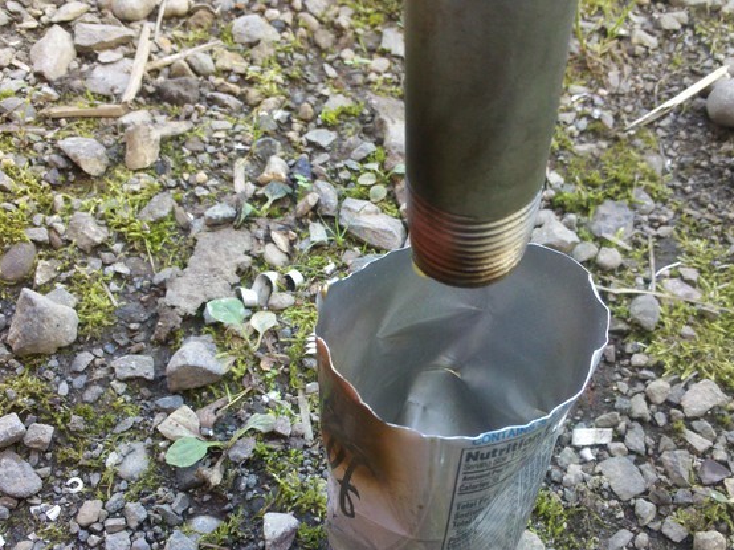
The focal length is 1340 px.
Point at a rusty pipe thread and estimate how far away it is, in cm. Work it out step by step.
Location: (468, 243)
Edges: (411, 241), (525, 244)
Size in pixels = sqrt((525 - 411)^2 + (244 - 241)^2) = 114 px
Actual size: about 2.4 cm
Depth = focal length * actual size / size in pixels = 1340 * 2.4 / 114 = 28.2 cm
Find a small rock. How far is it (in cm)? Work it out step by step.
Location: (41, 325)
Edges: (11, 325), (77, 325)
Size in pixels = 77 - 11 = 66 px
Actual size: about 2.0 cm
Depth = focal length * actual size / size in pixels = 1340 * 2.0 / 66 = 40.6 cm
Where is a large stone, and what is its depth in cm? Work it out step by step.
Location: (209, 269)
Edges: (175, 306), (245, 231)
Size in pixels = sqrt((245 - 175)^2 + (306 - 231)^2) = 103 px
Actual size: about 3.3 cm
Depth = focal length * actual size / size in pixels = 1340 * 3.3 / 103 = 42.9 cm
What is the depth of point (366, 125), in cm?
48.7
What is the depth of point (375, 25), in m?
0.522
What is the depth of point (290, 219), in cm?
45.4
